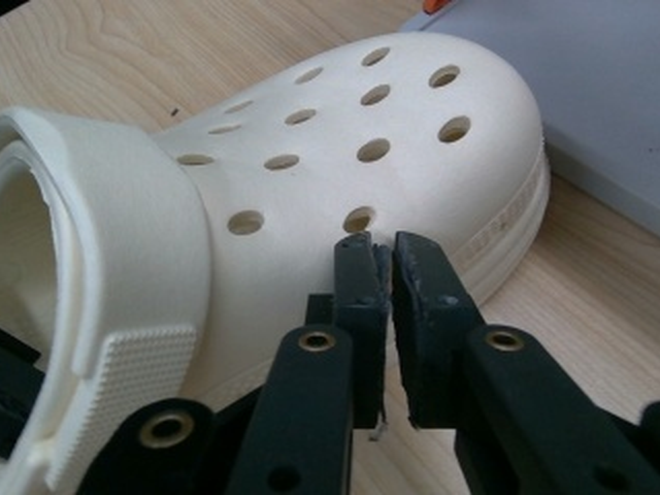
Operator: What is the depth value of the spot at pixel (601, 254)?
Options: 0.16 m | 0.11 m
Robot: 0.16 m
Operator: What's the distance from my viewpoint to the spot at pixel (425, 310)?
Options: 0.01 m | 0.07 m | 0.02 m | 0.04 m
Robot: 0.07 m
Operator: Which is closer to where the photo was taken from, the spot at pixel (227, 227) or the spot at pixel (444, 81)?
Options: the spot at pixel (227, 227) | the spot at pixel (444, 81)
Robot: the spot at pixel (227, 227)
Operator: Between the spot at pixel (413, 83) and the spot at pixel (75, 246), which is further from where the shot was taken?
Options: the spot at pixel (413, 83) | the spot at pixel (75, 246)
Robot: the spot at pixel (413, 83)
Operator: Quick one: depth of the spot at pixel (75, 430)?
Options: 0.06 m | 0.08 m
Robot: 0.08 m
